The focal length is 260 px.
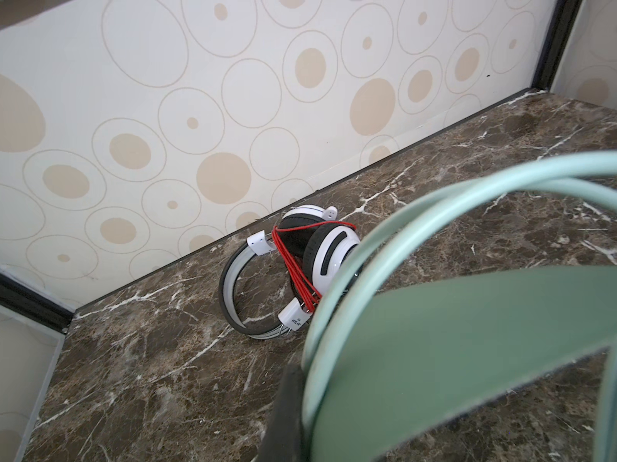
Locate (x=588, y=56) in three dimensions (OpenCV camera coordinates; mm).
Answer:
(582, -339, 537)

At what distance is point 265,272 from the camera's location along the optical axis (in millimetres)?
458

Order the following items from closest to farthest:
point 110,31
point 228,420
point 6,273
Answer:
point 228,420
point 110,31
point 6,273

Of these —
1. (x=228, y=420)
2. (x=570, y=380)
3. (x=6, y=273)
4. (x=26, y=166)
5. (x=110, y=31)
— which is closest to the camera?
(x=570, y=380)

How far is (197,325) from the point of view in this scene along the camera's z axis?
1.401ft

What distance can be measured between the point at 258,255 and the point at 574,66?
2.542ft

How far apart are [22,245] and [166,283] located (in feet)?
0.793

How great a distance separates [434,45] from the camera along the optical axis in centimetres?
50.2

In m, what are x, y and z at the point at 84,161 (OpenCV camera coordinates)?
(-0.362, -0.105, 0.418)

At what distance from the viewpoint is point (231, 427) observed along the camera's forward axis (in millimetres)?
316

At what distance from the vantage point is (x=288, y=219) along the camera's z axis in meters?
0.385

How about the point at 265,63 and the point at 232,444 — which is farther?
the point at 265,63

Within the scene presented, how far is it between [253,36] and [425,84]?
0.360 metres

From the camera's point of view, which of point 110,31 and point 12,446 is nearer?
point 110,31

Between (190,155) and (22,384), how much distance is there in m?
0.479

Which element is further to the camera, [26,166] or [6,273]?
[6,273]

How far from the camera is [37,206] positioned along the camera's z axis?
430mm

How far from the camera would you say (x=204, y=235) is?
0.568 meters

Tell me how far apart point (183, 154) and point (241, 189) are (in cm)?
12.3

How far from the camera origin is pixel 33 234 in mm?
452

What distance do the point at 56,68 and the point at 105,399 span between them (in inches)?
17.41

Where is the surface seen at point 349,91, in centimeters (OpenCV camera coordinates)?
(7.8, -25.2, 50.0)

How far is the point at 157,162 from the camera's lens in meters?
0.458
